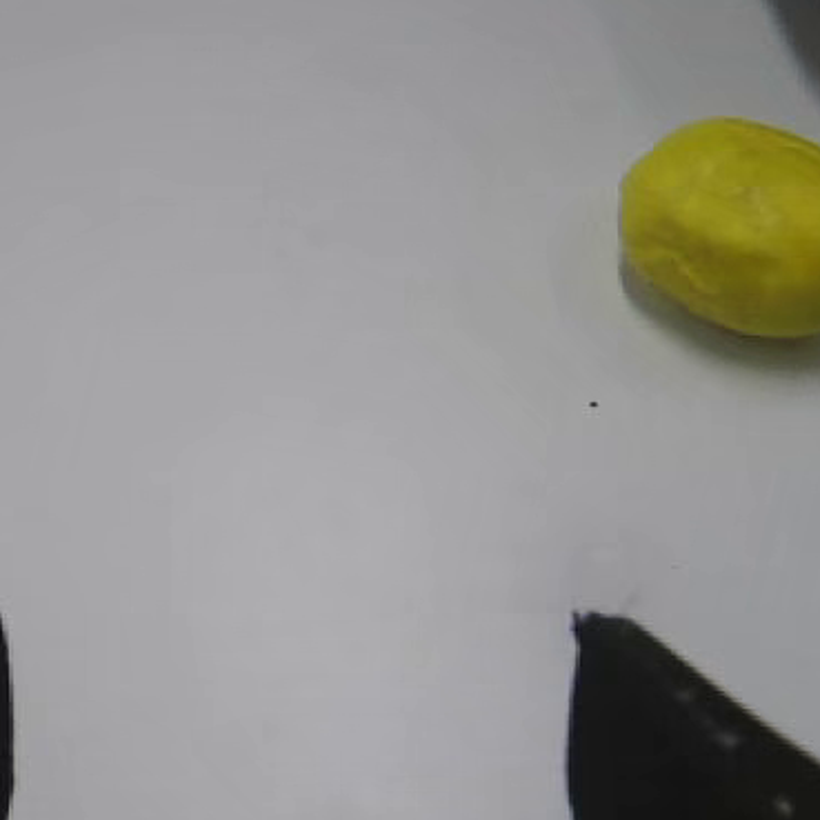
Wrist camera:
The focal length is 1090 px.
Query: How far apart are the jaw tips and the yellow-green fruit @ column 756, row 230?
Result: 0.272 m.
